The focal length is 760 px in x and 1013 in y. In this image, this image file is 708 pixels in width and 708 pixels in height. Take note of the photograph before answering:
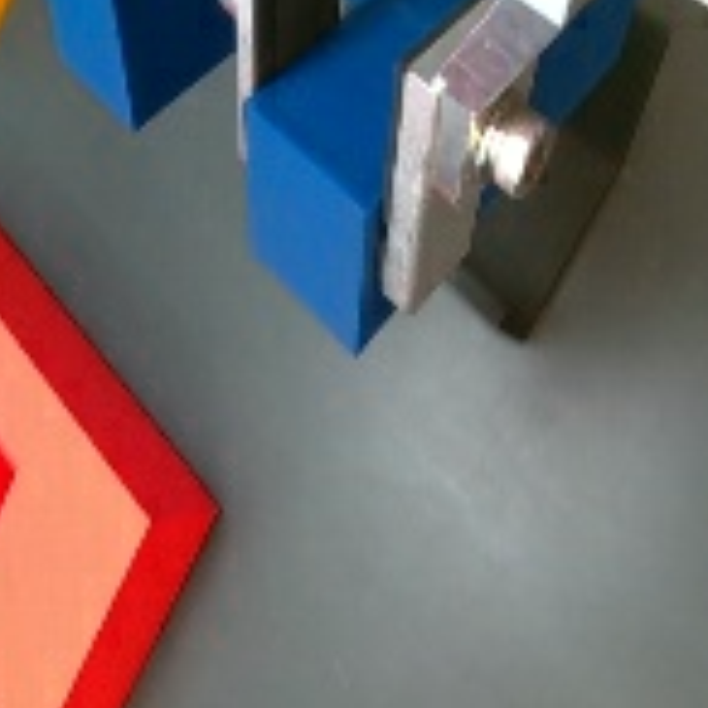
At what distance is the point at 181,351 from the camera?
34.4cm

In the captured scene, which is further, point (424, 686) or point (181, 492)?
point (181, 492)

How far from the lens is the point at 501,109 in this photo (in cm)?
11.7

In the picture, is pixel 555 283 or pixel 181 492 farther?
pixel 181 492

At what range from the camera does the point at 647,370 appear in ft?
0.89

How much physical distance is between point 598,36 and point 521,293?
0.347 feet

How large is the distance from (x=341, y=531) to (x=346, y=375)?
0.05m

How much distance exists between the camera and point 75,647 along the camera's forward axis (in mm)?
293

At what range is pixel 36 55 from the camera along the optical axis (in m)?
0.39

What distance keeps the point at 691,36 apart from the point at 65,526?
0.889 ft

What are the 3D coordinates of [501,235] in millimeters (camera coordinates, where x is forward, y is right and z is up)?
(285, 54, 33)

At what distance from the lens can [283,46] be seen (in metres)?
0.15

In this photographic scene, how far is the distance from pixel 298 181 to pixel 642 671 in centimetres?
19.5

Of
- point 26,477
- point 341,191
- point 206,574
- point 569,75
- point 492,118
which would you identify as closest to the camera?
point 492,118

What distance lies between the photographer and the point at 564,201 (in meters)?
0.28

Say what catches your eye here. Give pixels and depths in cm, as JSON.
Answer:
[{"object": "blue block", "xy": [317, 50], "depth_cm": 15.4}]

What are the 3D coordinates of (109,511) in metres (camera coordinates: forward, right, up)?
(0.290, -0.095, -0.046)

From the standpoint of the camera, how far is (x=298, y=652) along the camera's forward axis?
1.034 feet
